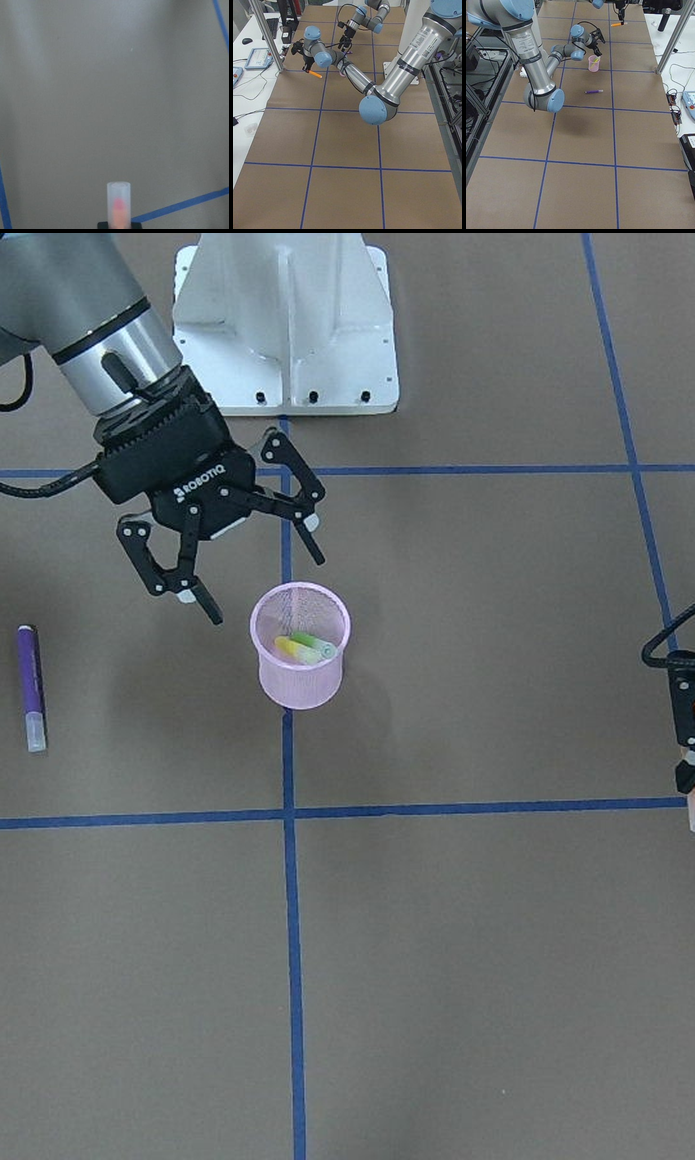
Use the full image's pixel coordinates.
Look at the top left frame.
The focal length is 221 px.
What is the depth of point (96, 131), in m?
0.375
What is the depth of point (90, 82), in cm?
39.2
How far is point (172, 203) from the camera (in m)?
0.366
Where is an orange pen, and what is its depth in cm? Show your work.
Pixel: (119, 206)
Edge pixels: (107, 205), (131, 205)
Span in the image = 131 - 107 = 24 px
True span ≈ 1.6 cm
Depth = focal length * true span / span in the image = 221 * 1.6 / 24 = 14.7 cm
